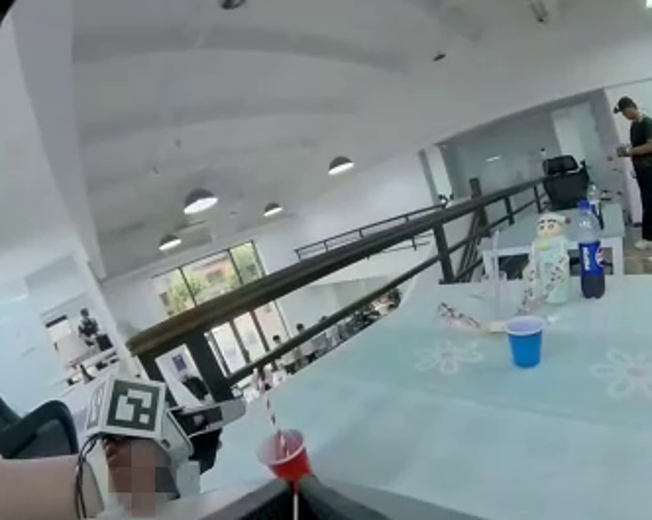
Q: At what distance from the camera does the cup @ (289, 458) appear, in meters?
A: Approx. 0.352 meters.
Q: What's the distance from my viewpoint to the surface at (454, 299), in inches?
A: Approx. 40.2 inches.
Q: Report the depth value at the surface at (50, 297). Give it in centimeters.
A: Approx. 366.0 centimeters.
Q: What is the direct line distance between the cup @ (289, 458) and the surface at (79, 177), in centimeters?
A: Approx. 254.6 centimeters.
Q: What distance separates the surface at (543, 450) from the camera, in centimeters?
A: Approx. 31.5 centimeters.
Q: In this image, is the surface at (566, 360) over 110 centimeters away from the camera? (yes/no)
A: No.
